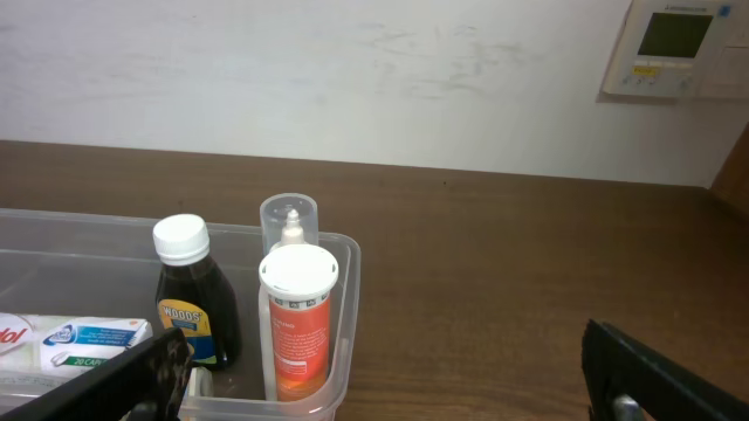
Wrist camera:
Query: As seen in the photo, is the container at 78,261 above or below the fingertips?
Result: above
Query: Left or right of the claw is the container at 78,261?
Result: left
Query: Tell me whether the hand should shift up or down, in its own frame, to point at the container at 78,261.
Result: down
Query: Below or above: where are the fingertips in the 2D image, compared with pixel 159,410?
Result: above
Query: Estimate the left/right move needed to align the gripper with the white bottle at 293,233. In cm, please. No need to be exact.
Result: left: 4 cm
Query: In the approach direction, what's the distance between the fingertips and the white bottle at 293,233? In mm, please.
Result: approximately 95 mm
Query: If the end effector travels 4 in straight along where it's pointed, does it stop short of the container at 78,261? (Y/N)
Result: Y
